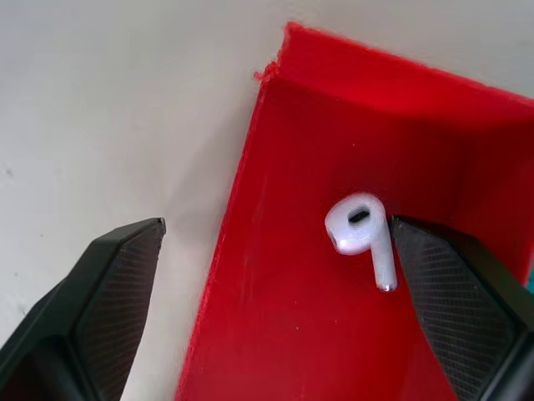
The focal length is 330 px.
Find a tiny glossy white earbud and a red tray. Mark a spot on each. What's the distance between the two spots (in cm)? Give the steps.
Tiny glossy white earbud: pixel (355, 223), depth ≈ 9.4 cm
Red tray: pixel (295, 325), depth ≈ 10.4 cm
Difference in the image plane ≈ 3.7 cm
Depth difference = 10.4 - 9.4 = 1.0 cm
Total distance = √(difference in the image plane² + depth difference²) = √(3.7² + 1.0²) = 3.8 cm
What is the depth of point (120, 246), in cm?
7.1
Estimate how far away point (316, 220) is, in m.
0.103
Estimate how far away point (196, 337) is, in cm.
10.1
